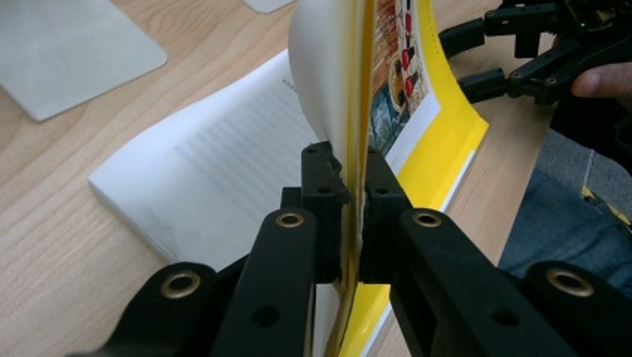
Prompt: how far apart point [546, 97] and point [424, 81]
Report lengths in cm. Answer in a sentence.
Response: The vector from point [546, 97] to point [424, 81] has a length of 9.2 centimeters.

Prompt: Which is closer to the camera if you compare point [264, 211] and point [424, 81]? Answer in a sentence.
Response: Out of point [264, 211] and point [424, 81], closest to the camera is point [264, 211].

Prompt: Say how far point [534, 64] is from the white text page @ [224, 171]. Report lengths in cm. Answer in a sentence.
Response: distance from point [534, 64] to the white text page @ [224, 171] is roughly 22.9 centimeters

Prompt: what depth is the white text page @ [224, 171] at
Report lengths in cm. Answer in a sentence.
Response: The estimated depth of the white text page @ [224, 171] from the camera is 18.5 centimeters.

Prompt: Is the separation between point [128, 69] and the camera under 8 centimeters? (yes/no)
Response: No

